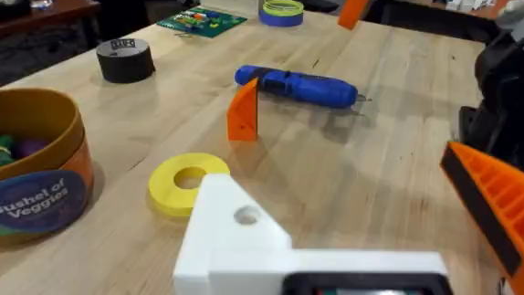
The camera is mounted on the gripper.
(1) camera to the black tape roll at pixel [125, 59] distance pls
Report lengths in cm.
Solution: 54.9
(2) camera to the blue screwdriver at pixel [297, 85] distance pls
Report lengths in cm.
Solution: 53.0
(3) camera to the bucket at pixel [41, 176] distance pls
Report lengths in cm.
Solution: 27.8
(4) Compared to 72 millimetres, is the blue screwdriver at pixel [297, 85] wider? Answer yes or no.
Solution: No.
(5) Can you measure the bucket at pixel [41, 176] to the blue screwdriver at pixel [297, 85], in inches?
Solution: 13.9
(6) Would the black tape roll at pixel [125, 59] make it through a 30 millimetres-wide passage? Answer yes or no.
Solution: No.
